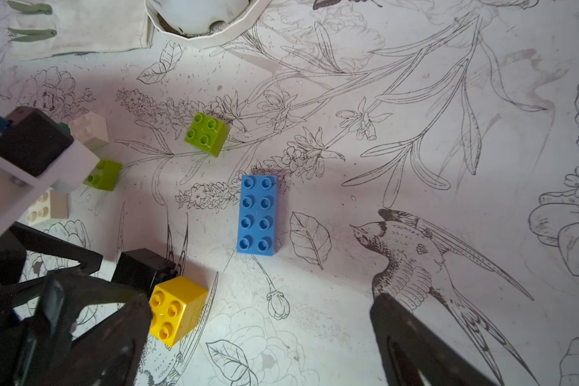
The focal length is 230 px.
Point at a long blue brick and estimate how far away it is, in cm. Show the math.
Pixel: (257, 214)
Edges: (239, 214), (276, 215)
Size in the image = √((276 − 239)² + (215 − 214)²) = 37 px
Real size ≈ 3.3 cm
Distance from the camera = focal length × real size / size in the image = 230 × 3.3 / 37 = 20.5 cm
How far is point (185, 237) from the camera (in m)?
0.230
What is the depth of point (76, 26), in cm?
31.5
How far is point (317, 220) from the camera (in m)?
0.204
